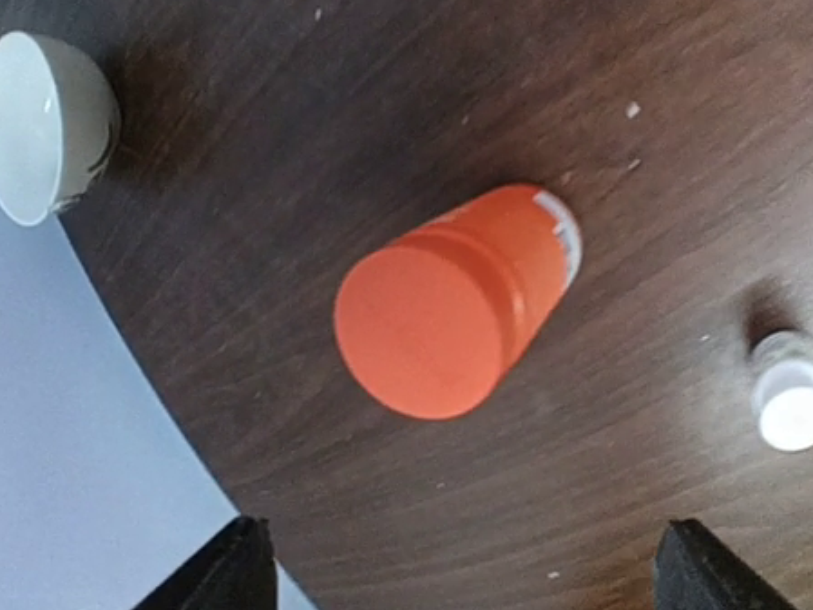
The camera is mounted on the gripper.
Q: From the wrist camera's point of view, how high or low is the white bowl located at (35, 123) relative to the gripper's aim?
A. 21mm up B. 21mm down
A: A
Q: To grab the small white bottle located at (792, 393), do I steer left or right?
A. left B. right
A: B
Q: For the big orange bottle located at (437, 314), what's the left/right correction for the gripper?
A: 8mm left
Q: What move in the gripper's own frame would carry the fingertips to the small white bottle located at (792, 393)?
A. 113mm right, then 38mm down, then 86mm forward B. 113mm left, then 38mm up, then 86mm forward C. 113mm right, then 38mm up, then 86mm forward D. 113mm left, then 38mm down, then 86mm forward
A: A
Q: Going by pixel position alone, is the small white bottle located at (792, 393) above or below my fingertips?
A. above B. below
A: A
